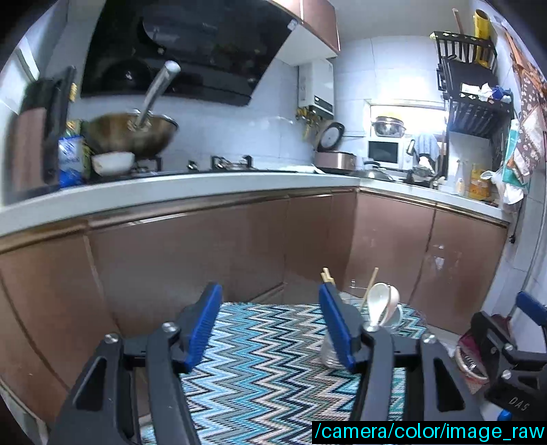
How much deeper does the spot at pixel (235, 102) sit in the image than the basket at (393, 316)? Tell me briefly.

Estimated 0.663 m.

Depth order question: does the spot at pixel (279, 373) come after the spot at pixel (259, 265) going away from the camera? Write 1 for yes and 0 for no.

0

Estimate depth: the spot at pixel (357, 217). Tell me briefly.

Its depth is about 1.103 m.

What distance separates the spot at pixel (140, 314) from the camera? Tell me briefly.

I'd estimate 0.383 m.

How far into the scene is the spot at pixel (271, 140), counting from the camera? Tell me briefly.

1.288 m or so.

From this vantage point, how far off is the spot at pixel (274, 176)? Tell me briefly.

Around 0.578 m.

